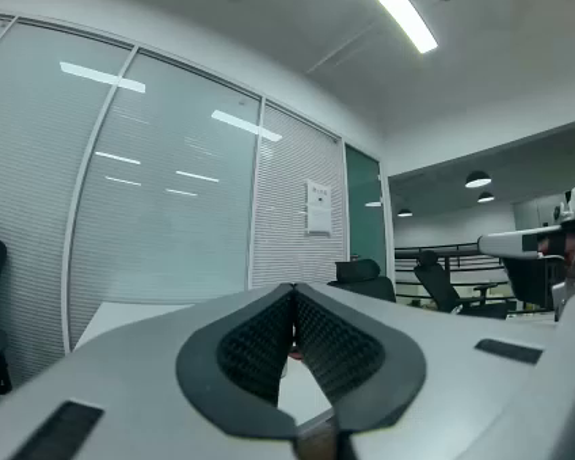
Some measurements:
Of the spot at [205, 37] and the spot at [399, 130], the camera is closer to the spot at [205, 37].
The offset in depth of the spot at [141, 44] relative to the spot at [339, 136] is -1.30m.
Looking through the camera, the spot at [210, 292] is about 1.30m away.
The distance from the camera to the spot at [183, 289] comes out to 1.20m.
